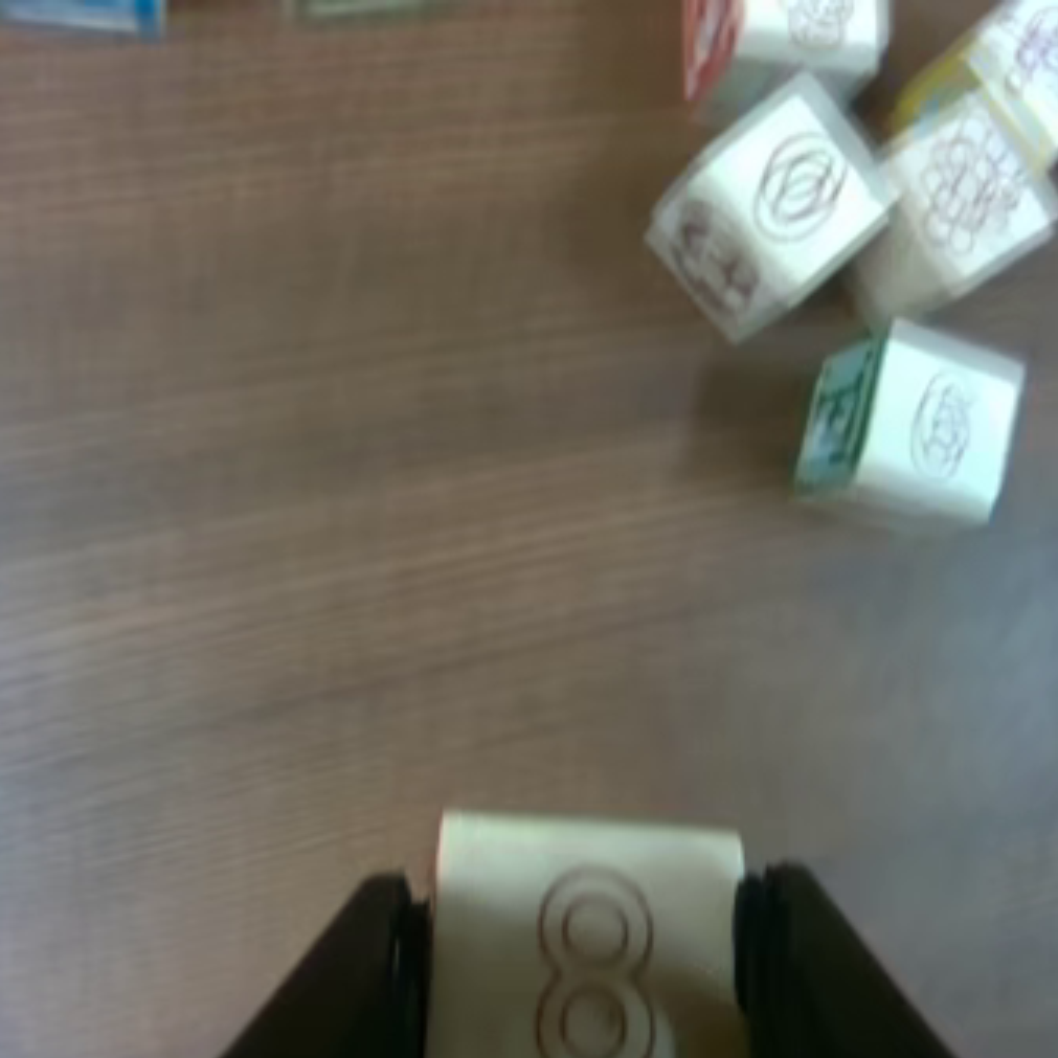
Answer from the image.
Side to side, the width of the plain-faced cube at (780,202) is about 4.3 cm.
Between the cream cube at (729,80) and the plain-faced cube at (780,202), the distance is 3.1 cm.
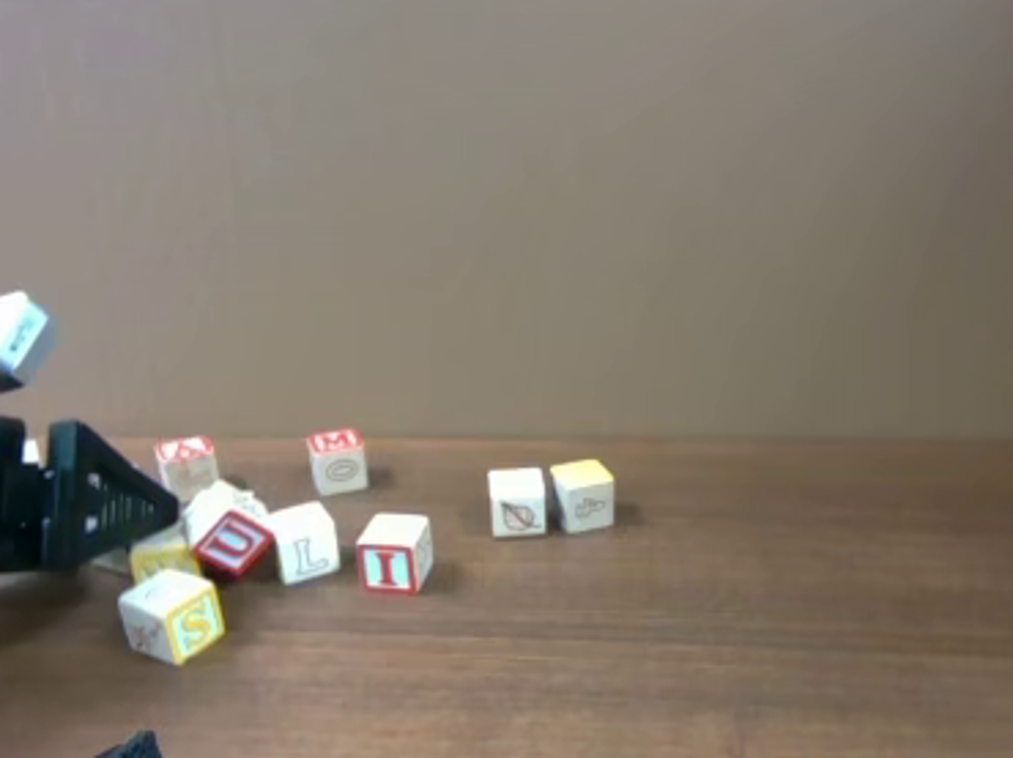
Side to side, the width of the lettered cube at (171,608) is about 4.5 cm.
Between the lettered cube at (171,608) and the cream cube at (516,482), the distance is 19.0 cm.
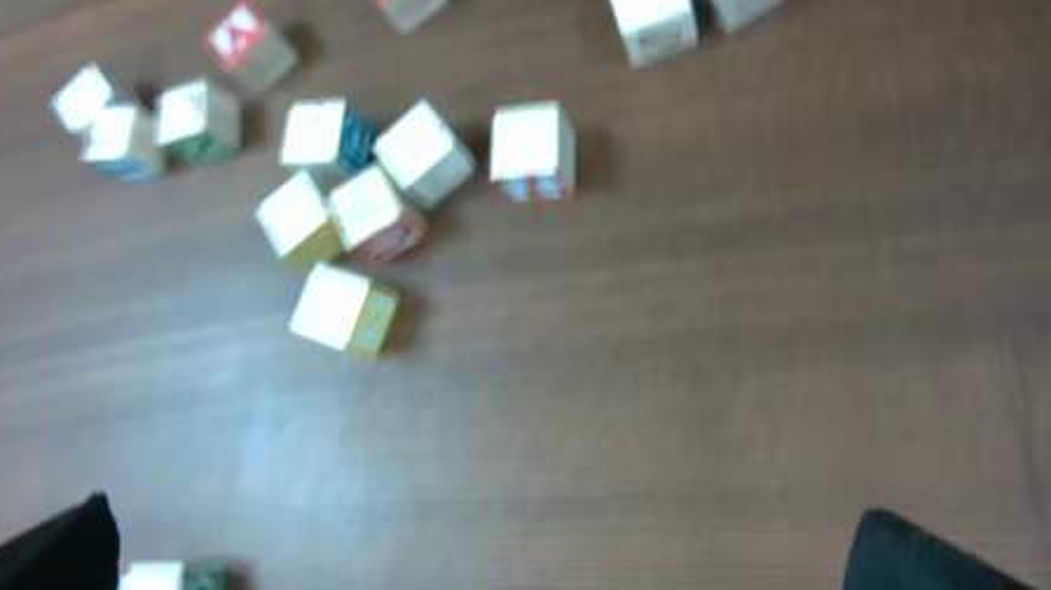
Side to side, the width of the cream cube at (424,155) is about 4.0 cm.
